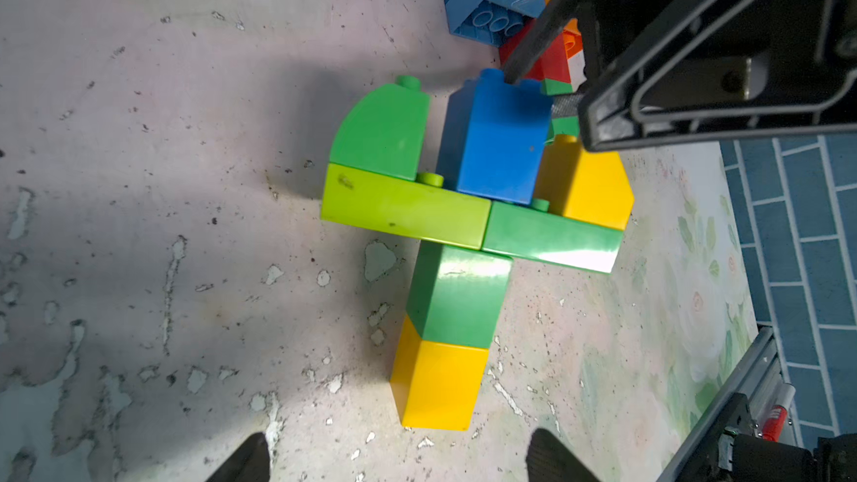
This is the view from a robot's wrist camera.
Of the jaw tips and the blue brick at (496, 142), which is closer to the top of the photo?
The blue brick at (496, 142) is closer to the top edge than the jaw tips.
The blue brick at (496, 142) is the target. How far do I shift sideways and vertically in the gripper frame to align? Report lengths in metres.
Aligning the claw with the blue brick at (496, 142) in the gripper's frame takes 0.036 m right and 0.066 m up.
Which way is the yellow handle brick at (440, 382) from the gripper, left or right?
Easy: right.
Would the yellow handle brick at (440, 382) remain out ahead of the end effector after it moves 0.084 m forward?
no
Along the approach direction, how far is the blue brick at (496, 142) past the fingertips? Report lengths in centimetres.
6.3 cm along the approach axis.
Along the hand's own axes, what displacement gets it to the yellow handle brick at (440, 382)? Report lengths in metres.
The gripper should go 0.018 m right, 0.022 m down and 0.038 m forward.
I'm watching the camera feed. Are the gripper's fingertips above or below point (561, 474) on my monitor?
The gripper's fingertips appear above point (561, 474) in the shot.
